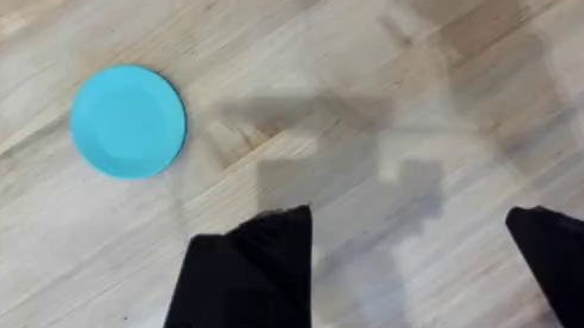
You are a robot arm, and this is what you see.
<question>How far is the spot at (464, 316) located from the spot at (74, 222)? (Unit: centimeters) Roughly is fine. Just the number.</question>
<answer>43</answer>
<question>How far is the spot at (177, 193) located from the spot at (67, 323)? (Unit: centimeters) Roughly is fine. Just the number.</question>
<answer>18</answer>
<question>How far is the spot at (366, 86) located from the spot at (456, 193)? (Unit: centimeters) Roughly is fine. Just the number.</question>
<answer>15</answer>
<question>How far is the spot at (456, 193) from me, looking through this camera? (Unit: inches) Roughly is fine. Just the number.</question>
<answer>18</answer>
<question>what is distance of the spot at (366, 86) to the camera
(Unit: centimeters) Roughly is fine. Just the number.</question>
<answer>46</answer>
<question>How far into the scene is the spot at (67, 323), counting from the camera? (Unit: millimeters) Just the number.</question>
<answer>468</answer>
